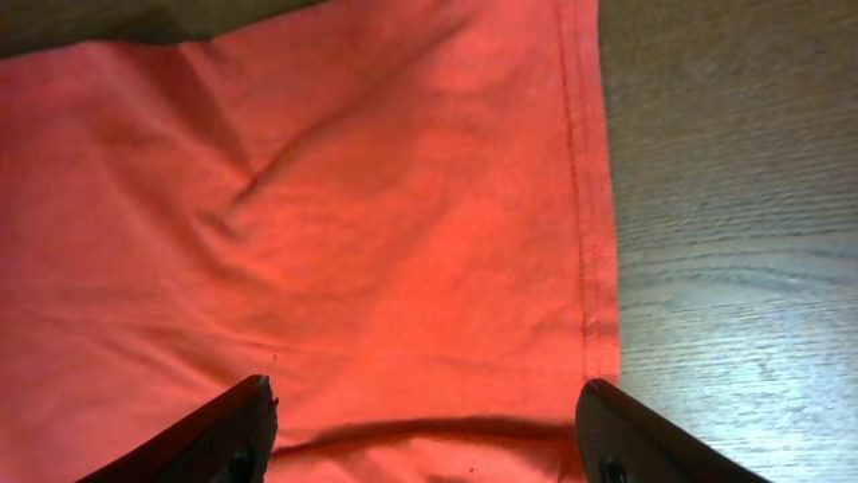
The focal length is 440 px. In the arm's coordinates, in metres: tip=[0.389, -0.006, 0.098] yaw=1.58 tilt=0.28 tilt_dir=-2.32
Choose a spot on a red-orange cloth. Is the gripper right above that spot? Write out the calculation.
Red-orange cloth: pixel (304, 192)
Spot straight below the gripper: (474, 263)
Gap right in the image ≈ -0.081 m
Gap up in the image ≈ 0.030 m
Image right, in the arm's axes = (cos(yaw), sin(yaw)) = (cos(1.58), sin(1.58)) = (-0.009, 1.000)
Image up, in the arm's axes = (-sin(yaw), cos(yaw)) = (-1.000, -0.009)
Move = gap right × image right + gap up × image up = -0.081 × (-0.009, 1.000) + 0.030 × (-1.000, -0.009) = (-0.029, -0.081) m
New position = tip + move = (0.389, -0.006) + (-0.029, -0.081) = (0.360, -0.087) m
Length of the move = √((-0.029)² + (-0.081)²) = 0.086 m
Lined up (within 0.02 m)? 0.086 ≥ 0.02, so no
